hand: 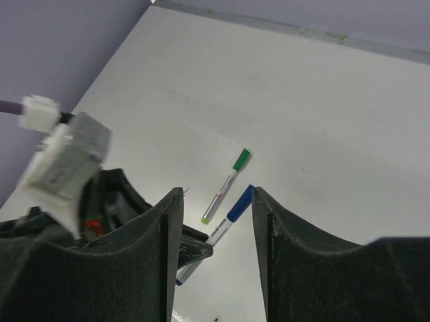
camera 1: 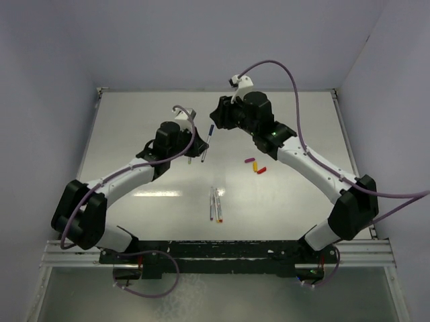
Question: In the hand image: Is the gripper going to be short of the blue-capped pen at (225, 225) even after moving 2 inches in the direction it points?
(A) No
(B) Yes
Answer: (A)

